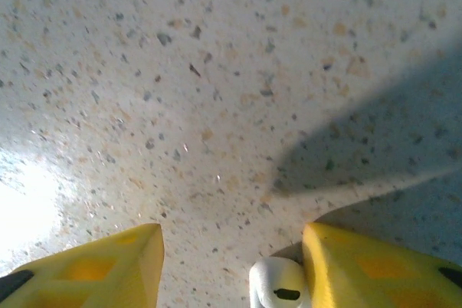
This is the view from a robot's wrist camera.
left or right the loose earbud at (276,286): right
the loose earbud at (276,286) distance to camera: 0.091 metres
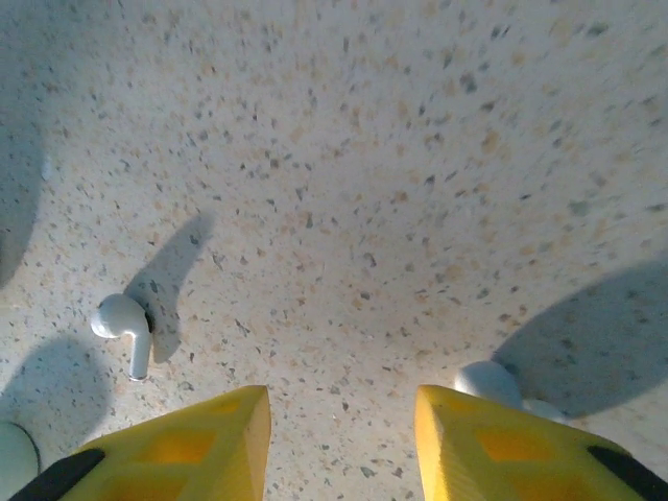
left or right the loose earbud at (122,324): left
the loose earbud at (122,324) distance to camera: 0.143 metres
